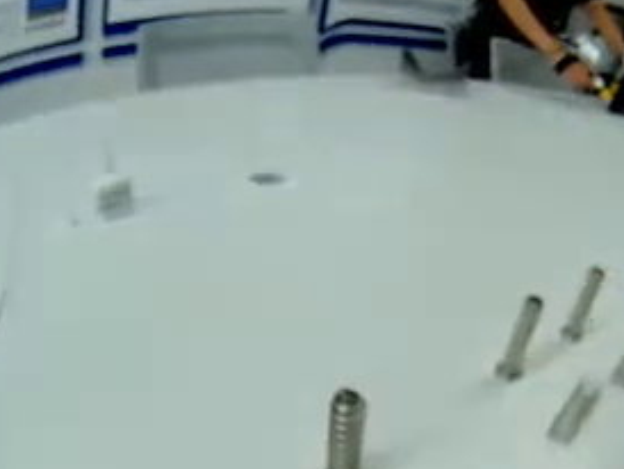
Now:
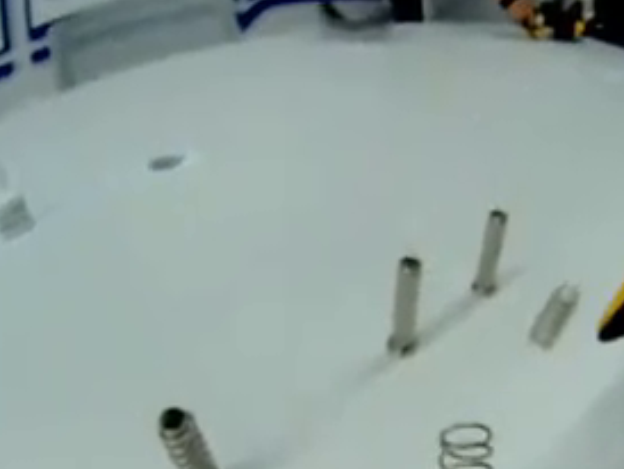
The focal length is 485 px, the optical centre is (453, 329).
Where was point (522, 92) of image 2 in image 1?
[589, 161]
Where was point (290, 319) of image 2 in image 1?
[408, 338]
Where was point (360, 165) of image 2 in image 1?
[455, 211]
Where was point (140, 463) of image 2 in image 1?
[267, 445]
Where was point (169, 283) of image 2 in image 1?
[288, 289]
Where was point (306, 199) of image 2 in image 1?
[410, 234]
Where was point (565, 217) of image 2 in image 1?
out of view
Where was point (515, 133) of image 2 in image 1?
[587, 200]
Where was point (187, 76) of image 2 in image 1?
[274, 100]
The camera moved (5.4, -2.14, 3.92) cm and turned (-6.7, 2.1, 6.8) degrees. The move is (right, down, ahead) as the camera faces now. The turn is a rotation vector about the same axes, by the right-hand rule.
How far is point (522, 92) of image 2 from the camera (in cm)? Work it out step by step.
Same point in image 1: (589, 161)
Lens distortion: too large to triangulate
Estimated depth ≈ 70.5 cm
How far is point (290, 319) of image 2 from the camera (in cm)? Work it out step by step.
Same point in image 1: (408, 338)
Lens distortion: too large to triangulate
Estimated depth ≈ 27.4 cm
